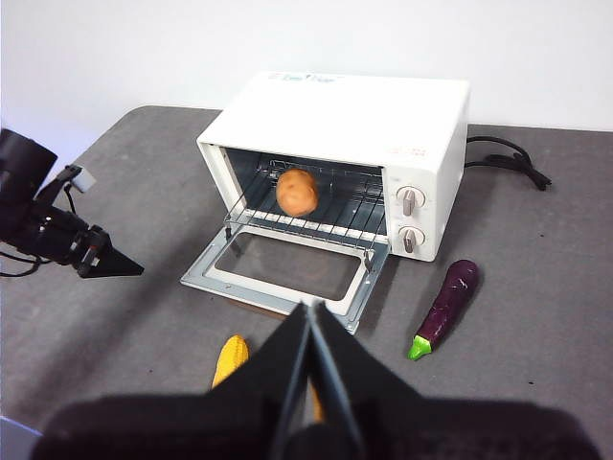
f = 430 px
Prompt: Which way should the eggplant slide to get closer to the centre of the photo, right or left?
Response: left

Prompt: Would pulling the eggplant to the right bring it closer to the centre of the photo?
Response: no

